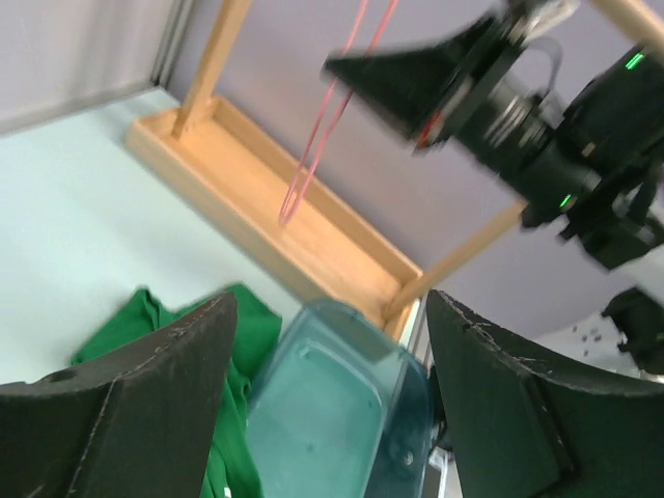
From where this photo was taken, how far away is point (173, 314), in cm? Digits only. 53.1
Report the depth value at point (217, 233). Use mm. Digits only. 683
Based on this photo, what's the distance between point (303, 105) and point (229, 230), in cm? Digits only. 30.4
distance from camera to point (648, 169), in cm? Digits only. 27.8
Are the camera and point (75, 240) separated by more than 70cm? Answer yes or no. no
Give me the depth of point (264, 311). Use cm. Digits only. 61.7
